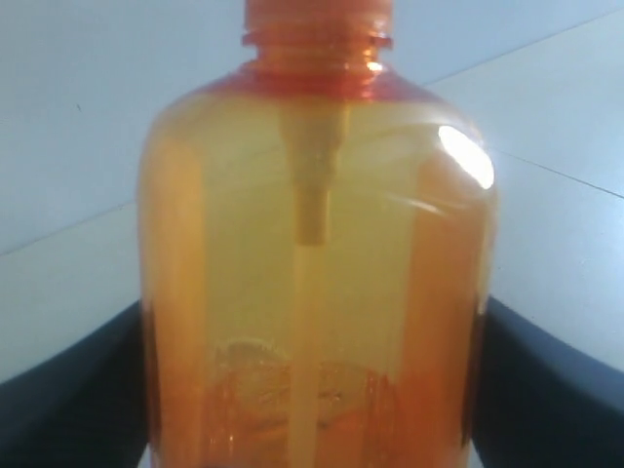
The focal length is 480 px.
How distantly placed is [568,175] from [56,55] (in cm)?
49.2

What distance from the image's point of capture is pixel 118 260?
406 mm

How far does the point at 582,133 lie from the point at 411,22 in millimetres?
250

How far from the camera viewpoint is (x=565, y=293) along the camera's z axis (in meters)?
0.37

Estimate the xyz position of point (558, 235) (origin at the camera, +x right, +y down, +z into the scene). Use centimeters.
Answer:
(21.9, 2.1, 42.7)

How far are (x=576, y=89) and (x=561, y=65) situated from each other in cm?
10.6

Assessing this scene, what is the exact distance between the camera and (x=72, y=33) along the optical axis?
355mm

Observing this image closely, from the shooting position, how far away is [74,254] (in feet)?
1.35

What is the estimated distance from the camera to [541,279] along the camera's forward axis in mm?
381

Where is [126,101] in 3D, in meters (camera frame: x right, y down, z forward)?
(-0.156, -0.093, 0.409)

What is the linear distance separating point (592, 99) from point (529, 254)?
0.40 metres

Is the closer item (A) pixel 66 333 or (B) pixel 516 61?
(A) pixel 66 333

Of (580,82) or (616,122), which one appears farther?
(580,82)

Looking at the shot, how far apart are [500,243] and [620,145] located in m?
0.27

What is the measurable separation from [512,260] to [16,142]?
40.1cm

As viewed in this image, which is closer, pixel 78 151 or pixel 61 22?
pixel 61 22

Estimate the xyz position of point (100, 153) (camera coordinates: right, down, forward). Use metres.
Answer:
(-0.181, -0.051, 0.417)

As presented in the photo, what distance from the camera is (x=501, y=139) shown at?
1.907 feet

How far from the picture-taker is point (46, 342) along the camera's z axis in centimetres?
33.4

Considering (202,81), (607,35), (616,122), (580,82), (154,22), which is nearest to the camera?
(154,22)

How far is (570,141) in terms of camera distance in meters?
0.58

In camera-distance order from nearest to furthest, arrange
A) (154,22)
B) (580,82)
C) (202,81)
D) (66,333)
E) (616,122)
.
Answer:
(66,333)
(154,22)
(202,81)
(616,122)
(580,82)

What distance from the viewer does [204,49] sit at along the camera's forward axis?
43.4 cm
